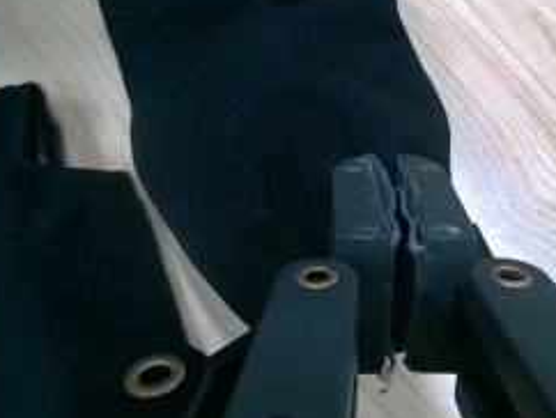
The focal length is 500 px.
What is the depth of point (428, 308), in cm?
7.7
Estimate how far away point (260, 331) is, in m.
0.06
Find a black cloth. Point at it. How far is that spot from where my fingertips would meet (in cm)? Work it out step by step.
Where the fingertips would meet: at (383, 201), depth ≈ 11.2 cm
Black cloth: at (279, 86), depth ≈ 14.3 cm
Forward = object depth - fingertip depth = 14.3 - 11.2 = 3.1 cm
Right of the fingertips ≈ -2.7 cm
Down from the fingertips ≈ -3.1 cm
Distance = √(forward² + right² + down²) = √(3.1² + (-2.7)² + (-3.1)²) = 5.1 cm
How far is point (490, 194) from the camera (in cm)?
14.5
